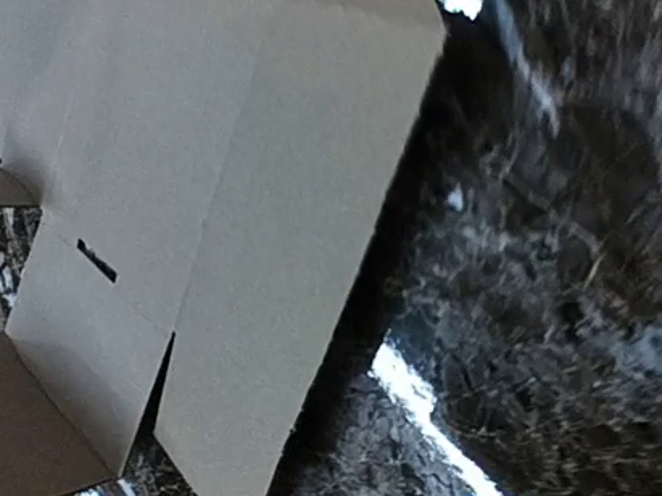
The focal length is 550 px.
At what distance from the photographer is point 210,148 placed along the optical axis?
0.158 metres

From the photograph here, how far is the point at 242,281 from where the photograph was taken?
14.4 cm

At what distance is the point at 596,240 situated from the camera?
0.327ft

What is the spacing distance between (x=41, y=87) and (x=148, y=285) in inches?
4.82

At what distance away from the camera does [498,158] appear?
0.111 m

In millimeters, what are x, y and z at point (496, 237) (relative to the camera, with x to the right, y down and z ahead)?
(35, -2, 112)

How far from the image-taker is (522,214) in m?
0.108

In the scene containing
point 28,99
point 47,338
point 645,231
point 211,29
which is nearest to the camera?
point 645,231

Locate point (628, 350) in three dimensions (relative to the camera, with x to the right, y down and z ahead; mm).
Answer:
(58, 20, 96)

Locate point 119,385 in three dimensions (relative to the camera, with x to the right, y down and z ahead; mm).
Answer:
(-75, 49, 183)

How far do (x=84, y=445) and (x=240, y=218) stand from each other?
11.3 cm

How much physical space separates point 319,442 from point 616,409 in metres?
0.076

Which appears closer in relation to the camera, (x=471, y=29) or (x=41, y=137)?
(x=471, y=29)

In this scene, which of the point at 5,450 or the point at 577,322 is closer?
the point at 577,322

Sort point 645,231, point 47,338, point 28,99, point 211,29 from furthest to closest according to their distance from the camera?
point 28,99
point 47,338
point 211,29
point 645,231

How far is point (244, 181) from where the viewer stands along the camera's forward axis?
0.146 meters

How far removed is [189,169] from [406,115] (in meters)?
0.080

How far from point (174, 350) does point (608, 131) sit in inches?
5.32

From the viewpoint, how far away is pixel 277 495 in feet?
0.489

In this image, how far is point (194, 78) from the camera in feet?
0.531

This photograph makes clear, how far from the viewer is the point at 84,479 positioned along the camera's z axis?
0.169 m

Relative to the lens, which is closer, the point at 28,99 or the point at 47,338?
the point at 47,338

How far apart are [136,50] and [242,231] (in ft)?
0.286
